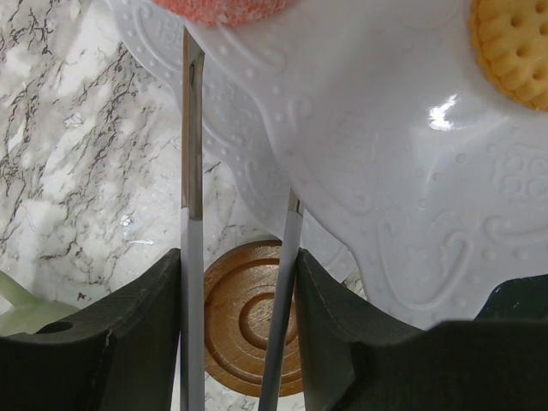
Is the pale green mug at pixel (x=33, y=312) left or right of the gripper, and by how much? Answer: 5 inches left
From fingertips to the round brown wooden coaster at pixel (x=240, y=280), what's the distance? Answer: approximately 4 inches
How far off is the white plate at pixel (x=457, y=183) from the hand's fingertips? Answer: approximately 3 inches
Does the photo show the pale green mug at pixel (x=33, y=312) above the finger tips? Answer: no
